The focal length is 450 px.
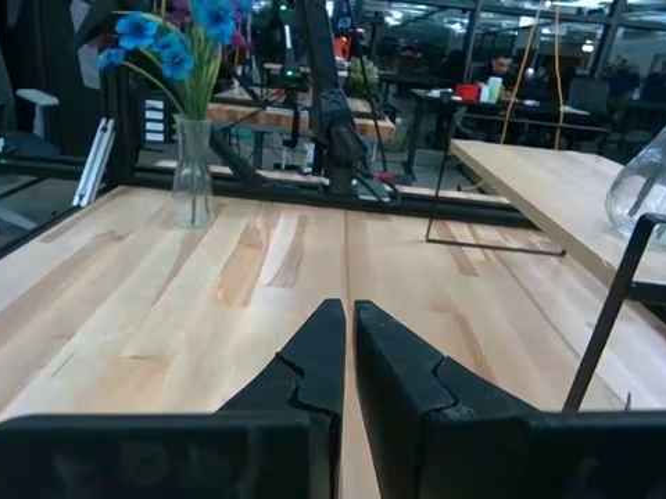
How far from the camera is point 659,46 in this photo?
4.31m

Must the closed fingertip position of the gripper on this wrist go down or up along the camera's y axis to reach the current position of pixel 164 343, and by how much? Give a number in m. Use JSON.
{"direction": "down", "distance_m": 0.062}

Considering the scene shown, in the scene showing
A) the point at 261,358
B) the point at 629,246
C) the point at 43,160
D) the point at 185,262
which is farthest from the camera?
the point at 43,160

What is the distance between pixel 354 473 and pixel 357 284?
0.828 ft

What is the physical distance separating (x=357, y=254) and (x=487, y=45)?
15.019ft

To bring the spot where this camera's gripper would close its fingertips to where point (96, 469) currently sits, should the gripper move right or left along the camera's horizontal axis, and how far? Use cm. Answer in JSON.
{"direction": "left", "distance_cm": 2.4}

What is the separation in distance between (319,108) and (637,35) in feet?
16.39

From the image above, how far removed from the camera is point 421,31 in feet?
14.50

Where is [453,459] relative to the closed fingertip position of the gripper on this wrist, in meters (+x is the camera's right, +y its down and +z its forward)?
(0.007, 0.006, -0.059)

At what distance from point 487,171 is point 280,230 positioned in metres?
0.30

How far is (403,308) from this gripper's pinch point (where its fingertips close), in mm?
382

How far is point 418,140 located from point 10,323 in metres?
4.55

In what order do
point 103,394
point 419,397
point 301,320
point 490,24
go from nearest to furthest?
point 419,397, point 103,394, point 301,320, point 490,24

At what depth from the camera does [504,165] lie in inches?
18.77

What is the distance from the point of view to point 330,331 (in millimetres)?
86

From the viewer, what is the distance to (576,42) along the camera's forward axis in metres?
4.38

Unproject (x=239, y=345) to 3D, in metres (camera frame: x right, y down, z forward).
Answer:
(-0.081, 0.083, 0.389)

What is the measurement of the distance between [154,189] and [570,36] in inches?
190.63

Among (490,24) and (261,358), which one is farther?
(490,24)

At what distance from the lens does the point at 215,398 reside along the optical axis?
329 mm

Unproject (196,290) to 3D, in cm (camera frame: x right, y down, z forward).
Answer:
(-14.2, 4.2, 46.4)

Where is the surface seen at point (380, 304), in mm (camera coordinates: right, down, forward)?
(50, 58, 483)

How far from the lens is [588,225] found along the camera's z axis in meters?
0.32

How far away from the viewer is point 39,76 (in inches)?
110.55

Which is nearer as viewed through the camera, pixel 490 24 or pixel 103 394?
pixel 103 394

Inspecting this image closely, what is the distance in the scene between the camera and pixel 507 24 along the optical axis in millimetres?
4394

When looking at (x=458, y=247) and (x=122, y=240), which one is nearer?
(x=122, y=240)
